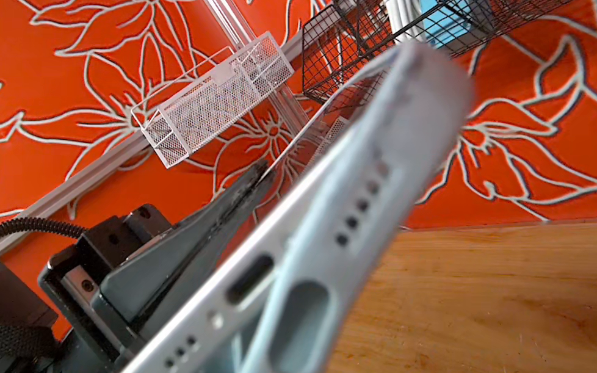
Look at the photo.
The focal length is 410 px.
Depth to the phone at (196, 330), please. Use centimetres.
5.4 centimetres
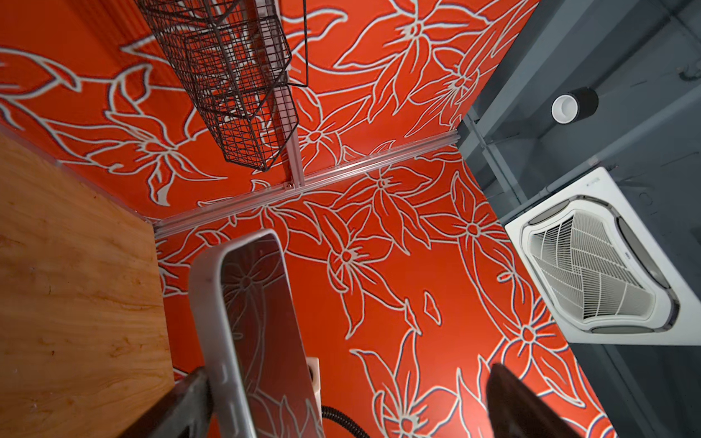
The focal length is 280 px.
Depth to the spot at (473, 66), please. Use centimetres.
68.0 centimetres
